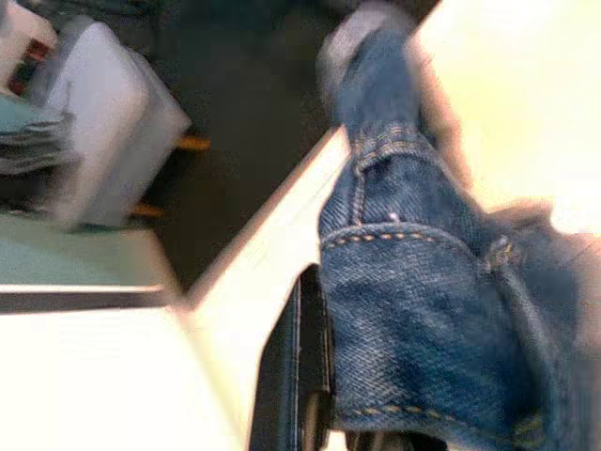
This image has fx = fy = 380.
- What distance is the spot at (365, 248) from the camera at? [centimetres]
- ~9.0cm
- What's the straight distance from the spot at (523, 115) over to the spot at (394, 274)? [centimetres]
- ~92.0cm
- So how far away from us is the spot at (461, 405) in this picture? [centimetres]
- ~7.6cm
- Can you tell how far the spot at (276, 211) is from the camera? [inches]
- ~44.9in
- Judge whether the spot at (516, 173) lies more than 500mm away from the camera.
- yes
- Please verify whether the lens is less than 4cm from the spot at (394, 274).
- no
